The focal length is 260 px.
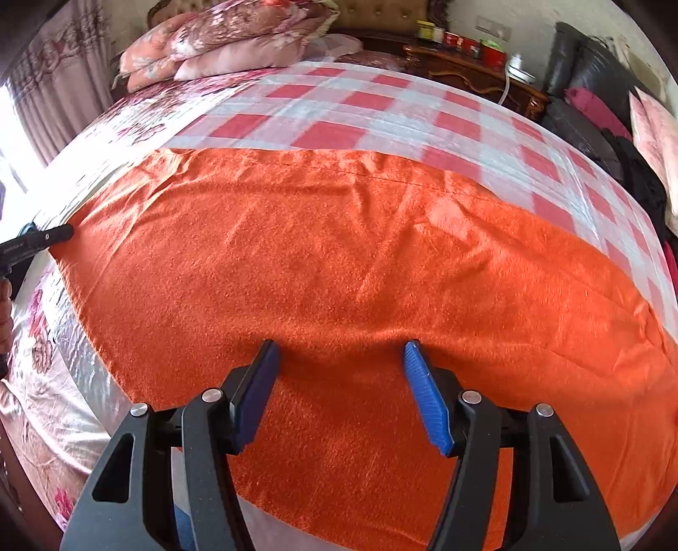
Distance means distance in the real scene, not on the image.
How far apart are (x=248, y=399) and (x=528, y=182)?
0.285 m

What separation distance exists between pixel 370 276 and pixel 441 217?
63 millimetres

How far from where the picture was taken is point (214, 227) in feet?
0.521

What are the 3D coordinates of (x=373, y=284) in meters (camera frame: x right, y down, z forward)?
(0.017, 0.001, 0.138)

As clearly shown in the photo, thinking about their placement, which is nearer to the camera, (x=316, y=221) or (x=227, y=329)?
(x=227, y=329)

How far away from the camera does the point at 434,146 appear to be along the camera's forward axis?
21.4 cm

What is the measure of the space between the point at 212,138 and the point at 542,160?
39.0 cm

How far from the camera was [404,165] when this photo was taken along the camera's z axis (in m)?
0.173

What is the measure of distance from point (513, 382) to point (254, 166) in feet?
0.741

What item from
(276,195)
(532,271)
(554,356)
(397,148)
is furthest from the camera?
(397,148)

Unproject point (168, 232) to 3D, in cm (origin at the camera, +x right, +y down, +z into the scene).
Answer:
(-12.6, -3.6, 15.9)

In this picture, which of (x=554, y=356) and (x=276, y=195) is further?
(x=276, y=195)

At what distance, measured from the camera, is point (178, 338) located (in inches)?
4.78

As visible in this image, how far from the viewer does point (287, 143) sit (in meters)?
0.212

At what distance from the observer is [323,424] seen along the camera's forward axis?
4.09 inches

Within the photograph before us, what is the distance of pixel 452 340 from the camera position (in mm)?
122

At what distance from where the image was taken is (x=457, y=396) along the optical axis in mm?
74
